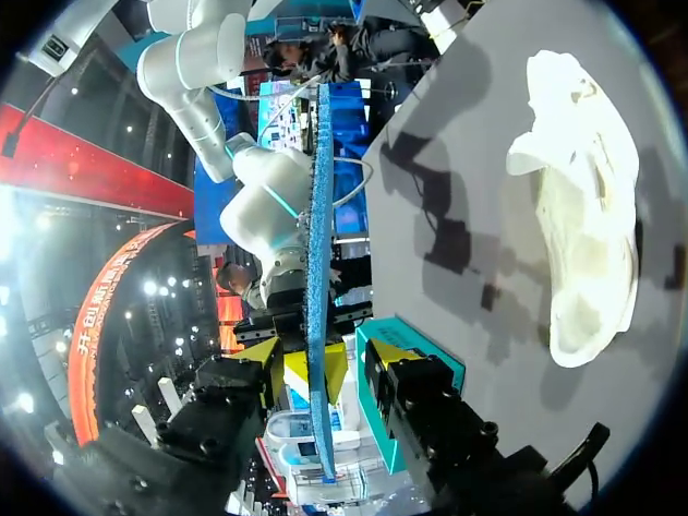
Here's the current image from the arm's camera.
Camera distance of the spot at pixel 203,258? Answer in m. Roughly is fine.
Answer:
5.0
closest to cam between the spot at pixel 523,196 and the spot at pixel 148,212?
Answer:
spot at pixel 523,196
which is deeper the spot at pixel 506,107 or the spot at pixel 145,182
Answer:
spot at pixel 145,182
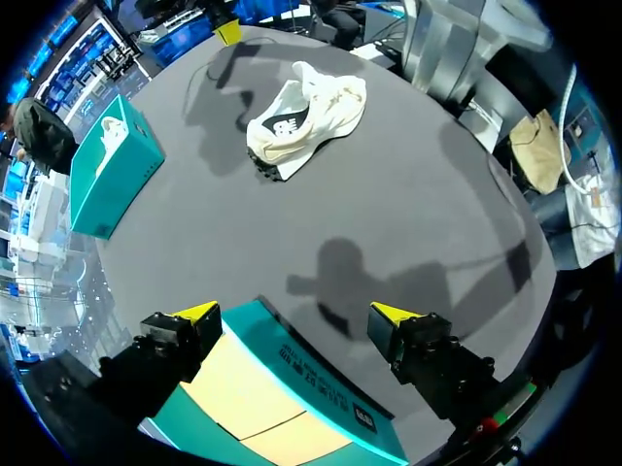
Camera distance of the spot at pixel 292,235? Answer in m. Roughly is fine.
Answer:
0.3
closest to cam between the spot at pixel 177,249 and the spot at pixel 427,283?
Answer:
spot at pixel 427,283
which is deeper the spot at pixel 408,336 or the spot at pixel 260,108
Answer:
spot at pixel 260,108
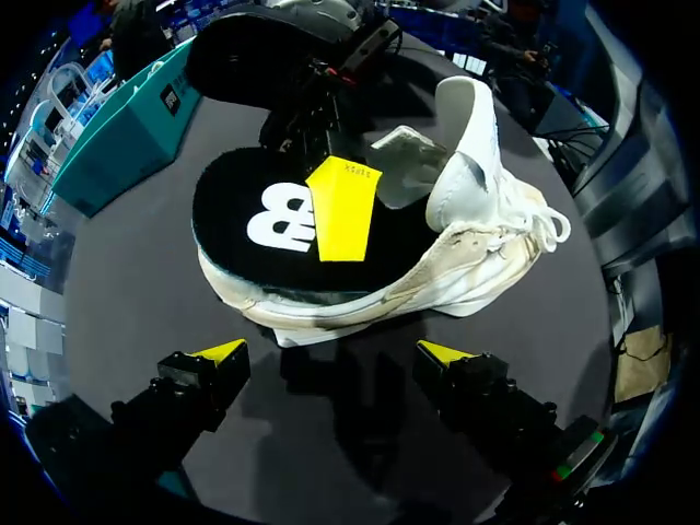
Camera distance of the spot at pixel 350,118? Answer in m. Roughly is fine.
Answer:
0.1
closest to cam between the spot at pixel 490,224 and the spot at pixel 520,356?
Answer:
spot at pixel 490,224
which is deeper the spot at pixel 303,196 or the spot at pixel 482,162
Answer:
spot at pixel 303,196
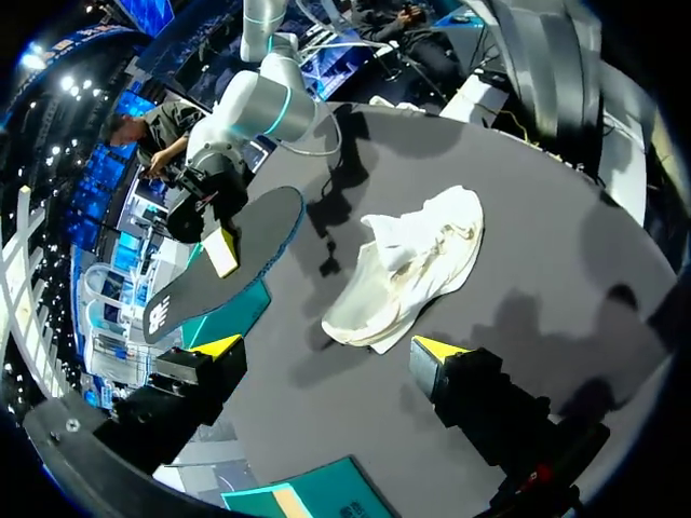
Camera distance of the spot at pixel 340,132? Answer in m. Roughly is fine.
Answer:
0.6
closest to cam between the spot at pixel 511,173 and the spot at pixel 271,203?
Answer:
spot at pixel 271,203
which is deeper the spot at pixel 203,304 or the spot at pixel 294,256
Answer:
spot at pixel 294,256
